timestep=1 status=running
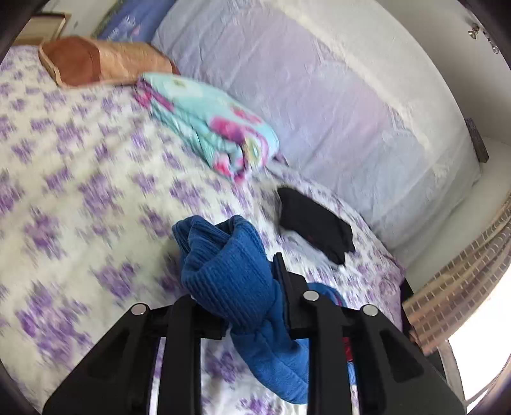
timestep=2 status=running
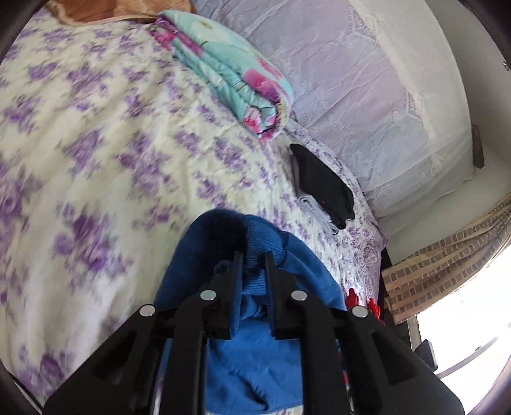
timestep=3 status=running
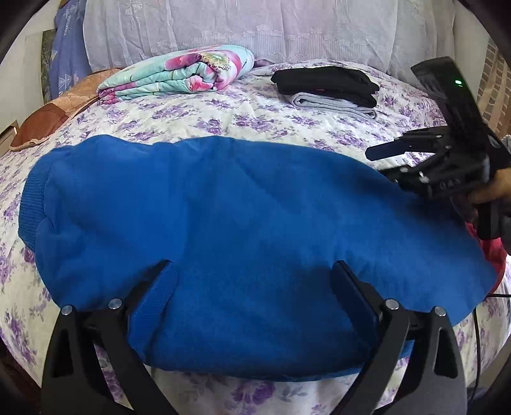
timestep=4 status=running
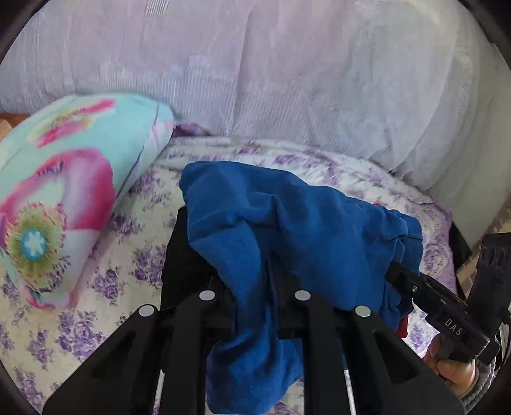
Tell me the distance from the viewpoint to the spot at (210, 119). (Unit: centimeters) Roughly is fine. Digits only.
41
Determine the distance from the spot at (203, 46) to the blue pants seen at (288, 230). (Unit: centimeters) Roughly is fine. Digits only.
39
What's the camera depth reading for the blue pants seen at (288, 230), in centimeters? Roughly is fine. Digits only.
12
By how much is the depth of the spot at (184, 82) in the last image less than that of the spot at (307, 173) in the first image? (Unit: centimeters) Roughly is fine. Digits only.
50
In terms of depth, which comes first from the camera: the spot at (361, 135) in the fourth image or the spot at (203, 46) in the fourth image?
spot at (203, 46) in the fourth image
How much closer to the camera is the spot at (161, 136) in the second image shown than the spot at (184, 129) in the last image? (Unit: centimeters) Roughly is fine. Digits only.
23
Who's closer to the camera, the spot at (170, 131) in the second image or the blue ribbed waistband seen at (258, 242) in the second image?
blue ribbed waistband seen at (258, 242) in the second image
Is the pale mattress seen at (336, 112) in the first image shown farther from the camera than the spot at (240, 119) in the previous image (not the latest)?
Yes.
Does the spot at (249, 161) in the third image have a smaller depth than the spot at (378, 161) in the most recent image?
Yes.
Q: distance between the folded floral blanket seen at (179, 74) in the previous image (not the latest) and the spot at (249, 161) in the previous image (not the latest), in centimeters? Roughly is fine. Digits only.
43
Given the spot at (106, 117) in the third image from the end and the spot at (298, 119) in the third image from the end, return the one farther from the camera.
spot at (298, 119) in the third image from the end
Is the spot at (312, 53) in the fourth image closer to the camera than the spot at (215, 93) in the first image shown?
Yes.
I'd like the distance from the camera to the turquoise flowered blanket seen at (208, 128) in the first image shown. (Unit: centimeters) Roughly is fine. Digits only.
44
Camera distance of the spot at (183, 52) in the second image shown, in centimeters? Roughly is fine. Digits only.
32
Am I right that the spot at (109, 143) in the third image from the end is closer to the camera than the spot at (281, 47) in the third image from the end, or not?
Yes.
